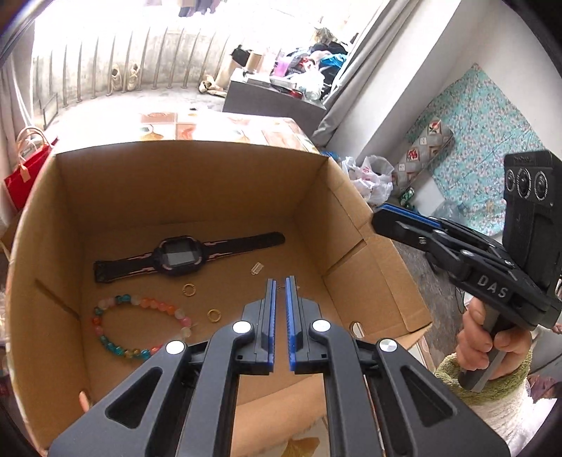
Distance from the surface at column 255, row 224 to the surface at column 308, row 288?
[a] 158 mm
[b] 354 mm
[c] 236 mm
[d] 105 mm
d
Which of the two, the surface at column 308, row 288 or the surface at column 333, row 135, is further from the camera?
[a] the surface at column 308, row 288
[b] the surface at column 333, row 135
b
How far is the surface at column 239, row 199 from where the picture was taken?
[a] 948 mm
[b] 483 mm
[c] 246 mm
c
